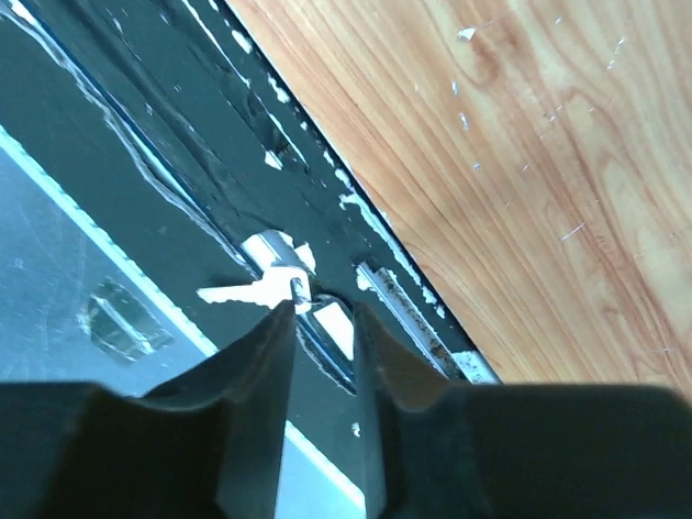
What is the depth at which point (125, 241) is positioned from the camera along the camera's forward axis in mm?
203

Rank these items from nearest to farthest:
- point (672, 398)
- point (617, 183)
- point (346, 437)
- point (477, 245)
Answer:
point (672, 398) < point (617, 183) < point (477, 245) < point (346, 437)

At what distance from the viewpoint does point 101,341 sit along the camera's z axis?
0.250 meters

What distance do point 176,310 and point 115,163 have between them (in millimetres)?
79

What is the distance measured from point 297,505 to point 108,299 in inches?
7.49

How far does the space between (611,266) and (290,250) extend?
0.125 m

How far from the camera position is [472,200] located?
15.5 cm

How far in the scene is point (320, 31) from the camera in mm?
137

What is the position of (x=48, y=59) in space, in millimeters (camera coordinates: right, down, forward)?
(-116, -78, 163)

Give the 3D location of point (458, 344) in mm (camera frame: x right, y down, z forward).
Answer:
(50, 38, 192)

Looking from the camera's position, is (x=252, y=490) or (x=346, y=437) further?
(x=346, y=437)

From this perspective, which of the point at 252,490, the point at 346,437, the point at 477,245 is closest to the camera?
the point at 252,490

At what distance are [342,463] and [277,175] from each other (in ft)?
0.588

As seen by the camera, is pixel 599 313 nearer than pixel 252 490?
No

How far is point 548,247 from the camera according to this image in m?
0.157

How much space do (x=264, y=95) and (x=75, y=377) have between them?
0.238 m

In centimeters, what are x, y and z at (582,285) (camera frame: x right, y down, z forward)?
(9.0, 1.0, 16.2)

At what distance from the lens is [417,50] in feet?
0.438

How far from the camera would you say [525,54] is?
12.7 cm

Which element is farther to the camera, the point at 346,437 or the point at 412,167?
the point at 346,437

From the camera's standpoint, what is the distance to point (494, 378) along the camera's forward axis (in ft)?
0.649

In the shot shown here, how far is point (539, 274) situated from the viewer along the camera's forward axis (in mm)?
164

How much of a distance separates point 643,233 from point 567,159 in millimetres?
38
